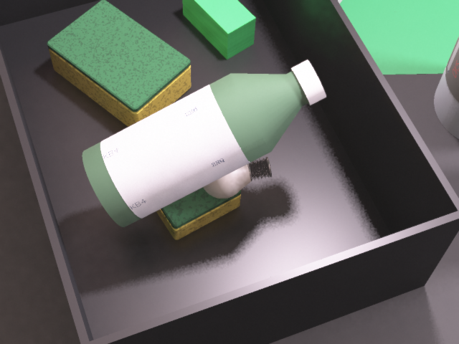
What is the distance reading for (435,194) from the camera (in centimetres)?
53.1

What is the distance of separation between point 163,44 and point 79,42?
7.2 cm

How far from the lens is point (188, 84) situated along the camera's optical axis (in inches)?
27.16

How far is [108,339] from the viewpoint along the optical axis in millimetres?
457

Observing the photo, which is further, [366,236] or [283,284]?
[366,236]

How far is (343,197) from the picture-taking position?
2.115ft

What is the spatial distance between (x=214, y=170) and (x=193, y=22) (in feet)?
0.775

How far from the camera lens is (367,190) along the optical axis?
648 millimetres

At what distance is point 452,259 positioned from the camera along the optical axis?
24.47 inches

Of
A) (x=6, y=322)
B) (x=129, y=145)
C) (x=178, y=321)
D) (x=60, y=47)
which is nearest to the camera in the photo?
(x=178, y=321)

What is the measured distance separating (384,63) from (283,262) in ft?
0.755

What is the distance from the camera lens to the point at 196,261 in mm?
611

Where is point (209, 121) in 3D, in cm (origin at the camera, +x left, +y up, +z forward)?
(1.4, 3.5, 53.1)

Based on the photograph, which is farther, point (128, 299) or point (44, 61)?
point (44, 61)

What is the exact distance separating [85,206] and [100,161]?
10.2 centimetres

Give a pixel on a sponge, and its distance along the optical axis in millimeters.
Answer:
[120,64], 663 millimeters

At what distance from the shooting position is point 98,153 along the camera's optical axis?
21.55 inches

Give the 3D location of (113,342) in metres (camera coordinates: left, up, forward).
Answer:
(0.068, -0.101, 0.457)
